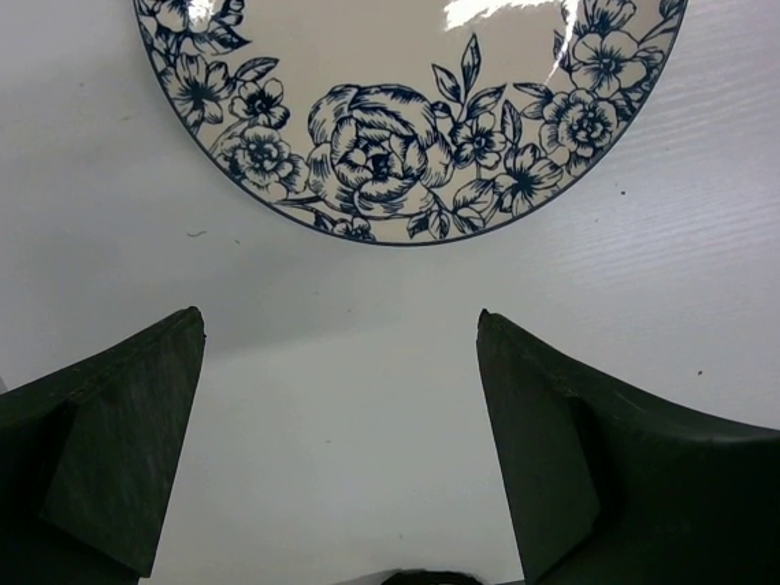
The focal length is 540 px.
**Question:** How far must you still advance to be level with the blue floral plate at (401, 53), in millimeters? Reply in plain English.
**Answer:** The forward distance from the fingertips along the gripper's axis to the blue floral plate at (401, 53) is 135mm.

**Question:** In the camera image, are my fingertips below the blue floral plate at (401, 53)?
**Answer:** Yes.

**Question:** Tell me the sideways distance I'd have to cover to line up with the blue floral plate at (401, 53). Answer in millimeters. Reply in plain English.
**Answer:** Lining my fingers up with the blue floral plate at (401, 53) takes a sideways move of 24mm right.

